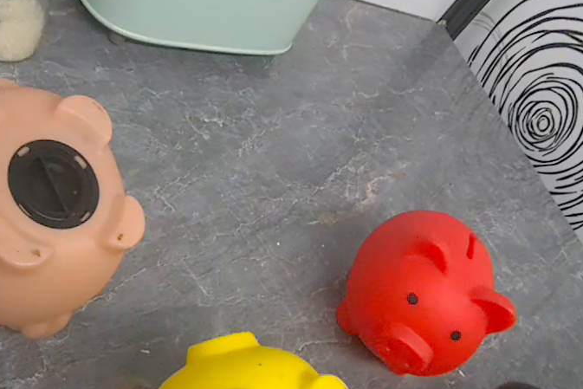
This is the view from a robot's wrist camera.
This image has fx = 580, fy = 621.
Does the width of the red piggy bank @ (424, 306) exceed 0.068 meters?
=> yep
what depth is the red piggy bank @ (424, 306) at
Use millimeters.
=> 385 millimeters
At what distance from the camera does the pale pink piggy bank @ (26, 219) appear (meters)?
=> 0.263 meters
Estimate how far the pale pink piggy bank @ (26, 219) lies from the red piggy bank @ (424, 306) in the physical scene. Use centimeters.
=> 25.4 centimeters
